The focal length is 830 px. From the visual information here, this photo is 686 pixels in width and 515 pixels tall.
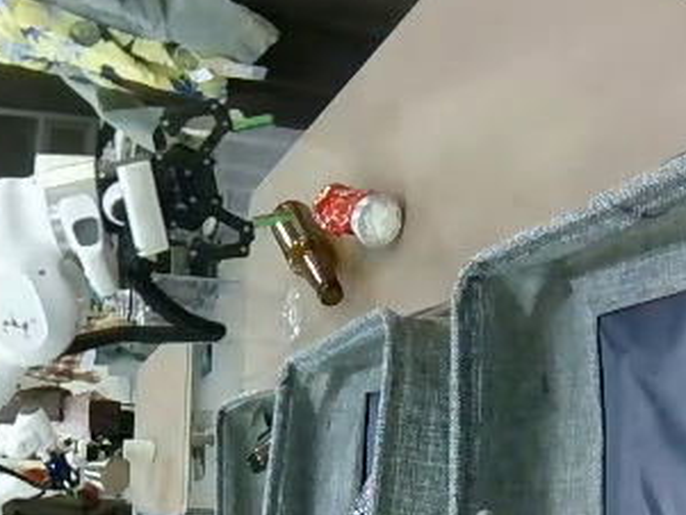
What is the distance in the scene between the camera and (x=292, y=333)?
1046 mm

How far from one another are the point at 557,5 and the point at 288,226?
0.472 meters

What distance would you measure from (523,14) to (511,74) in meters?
0.047

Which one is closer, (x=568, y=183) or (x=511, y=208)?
(x=568, y=183)

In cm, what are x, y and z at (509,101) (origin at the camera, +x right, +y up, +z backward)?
(12.8, 11.9, -61.7)

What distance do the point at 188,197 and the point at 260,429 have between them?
0.379 m

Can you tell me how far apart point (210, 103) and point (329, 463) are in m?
0.907

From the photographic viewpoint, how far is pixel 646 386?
0.433 m

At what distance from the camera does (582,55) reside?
1.739 ft

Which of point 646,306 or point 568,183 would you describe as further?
point 568,183

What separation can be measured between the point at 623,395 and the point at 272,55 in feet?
3.762

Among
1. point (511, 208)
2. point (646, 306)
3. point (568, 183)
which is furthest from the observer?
point (511, 208)

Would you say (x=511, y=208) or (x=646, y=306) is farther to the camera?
(x=511, y=208)

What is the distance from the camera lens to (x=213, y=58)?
4.641ft

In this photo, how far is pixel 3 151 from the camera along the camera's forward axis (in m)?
5.075

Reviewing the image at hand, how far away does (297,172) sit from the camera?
3.632ft

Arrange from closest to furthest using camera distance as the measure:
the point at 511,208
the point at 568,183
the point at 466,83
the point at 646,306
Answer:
the point at 646,306 → the point at 568,183 → the point at 511,208 → the point at 466,83

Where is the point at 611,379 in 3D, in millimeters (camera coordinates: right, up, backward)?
(157, -67, -461)

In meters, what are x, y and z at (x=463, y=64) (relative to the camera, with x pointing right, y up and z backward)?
(0.105, 0.164, -0.690)

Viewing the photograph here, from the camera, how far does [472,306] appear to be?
0.481 metres

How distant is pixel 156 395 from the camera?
2802mm

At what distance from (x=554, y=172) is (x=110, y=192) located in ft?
1.245

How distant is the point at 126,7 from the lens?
1.329 m
